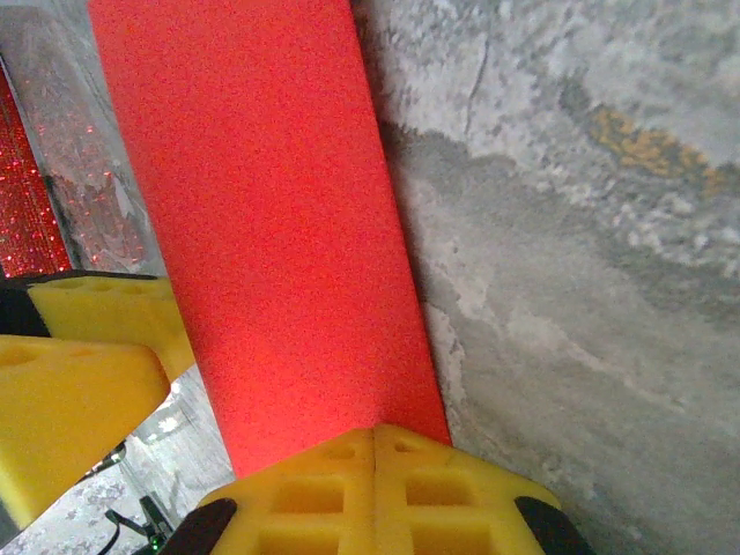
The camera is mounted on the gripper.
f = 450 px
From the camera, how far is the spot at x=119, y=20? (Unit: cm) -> Around 11.2cm
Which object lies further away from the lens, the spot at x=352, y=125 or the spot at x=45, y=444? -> The spot at x=45, y=444
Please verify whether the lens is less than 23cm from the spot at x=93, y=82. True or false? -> True
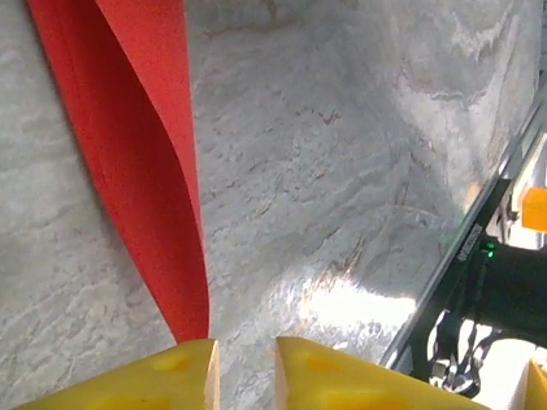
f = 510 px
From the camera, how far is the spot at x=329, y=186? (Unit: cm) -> Around 20.2cm
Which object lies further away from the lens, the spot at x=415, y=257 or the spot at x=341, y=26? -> The spot at x=415, y=257
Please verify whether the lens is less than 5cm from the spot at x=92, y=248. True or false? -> False
